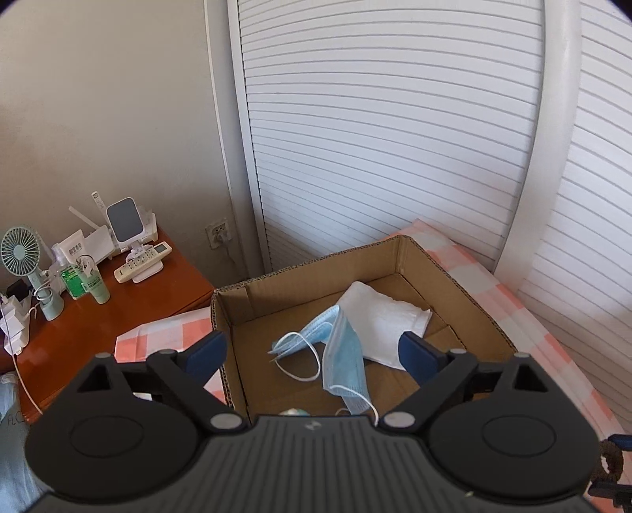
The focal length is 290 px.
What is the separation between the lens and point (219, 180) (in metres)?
0.856

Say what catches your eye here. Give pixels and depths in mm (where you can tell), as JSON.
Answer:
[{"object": "open cardboard box", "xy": [454, 276]}, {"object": "folded white cloth", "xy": [387, 320], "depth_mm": 324}, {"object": "wooden nightstand", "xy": [130, 308], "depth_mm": 465}, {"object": "fan", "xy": [24, 253]}]

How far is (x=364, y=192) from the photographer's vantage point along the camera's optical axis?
0.595 metres

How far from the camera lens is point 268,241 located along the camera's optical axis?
40.22 inches

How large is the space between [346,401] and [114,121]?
0.779m

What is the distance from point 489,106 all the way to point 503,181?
0.380ft

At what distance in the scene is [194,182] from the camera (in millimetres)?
802

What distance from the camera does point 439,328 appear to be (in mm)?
313

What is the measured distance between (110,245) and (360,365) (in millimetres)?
604

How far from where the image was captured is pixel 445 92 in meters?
0.359

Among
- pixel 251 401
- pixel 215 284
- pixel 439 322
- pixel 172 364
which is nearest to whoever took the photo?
pixel 172 364

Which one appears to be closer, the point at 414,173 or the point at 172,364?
the point at 172,364

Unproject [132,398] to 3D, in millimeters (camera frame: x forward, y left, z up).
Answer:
(60, 47, -34)

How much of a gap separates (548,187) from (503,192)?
9.3 centimetres

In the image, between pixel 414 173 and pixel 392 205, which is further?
pixel 392 205

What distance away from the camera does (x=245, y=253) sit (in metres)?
1.061

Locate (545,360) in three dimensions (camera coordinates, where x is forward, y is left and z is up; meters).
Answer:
(0.270, -0.295, -0.121)

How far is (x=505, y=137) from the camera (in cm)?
32.8
